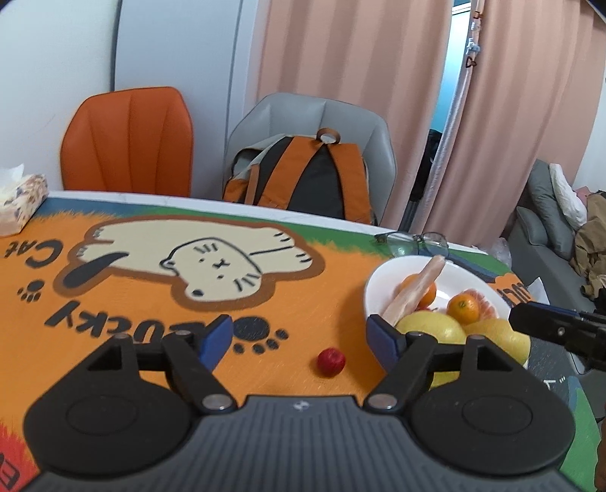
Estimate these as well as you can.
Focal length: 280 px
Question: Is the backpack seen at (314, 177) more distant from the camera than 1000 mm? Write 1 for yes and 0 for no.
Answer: 0

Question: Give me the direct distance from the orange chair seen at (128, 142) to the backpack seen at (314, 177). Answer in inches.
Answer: 25.8

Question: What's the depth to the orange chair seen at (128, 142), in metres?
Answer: 0.772

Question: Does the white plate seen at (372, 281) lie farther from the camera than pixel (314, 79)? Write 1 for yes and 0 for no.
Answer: 0

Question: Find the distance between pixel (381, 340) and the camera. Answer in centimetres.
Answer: 11.8

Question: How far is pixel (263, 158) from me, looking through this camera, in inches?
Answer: 26.5

